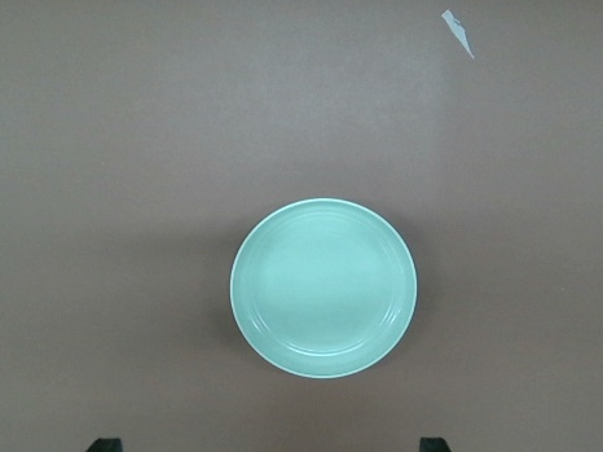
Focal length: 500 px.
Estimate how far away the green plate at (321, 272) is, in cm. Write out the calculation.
Real size ≈ 19.7 cm
Opposite edges: (230, 288), (416, 288)
Size in pixels = 416 - 230 = 186 px
Distance = focal length · real size / size in pixels = 500 · 19.7 / 186 = 53.0 cm
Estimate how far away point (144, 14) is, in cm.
50.2
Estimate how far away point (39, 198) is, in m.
0.538
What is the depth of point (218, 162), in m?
0.531
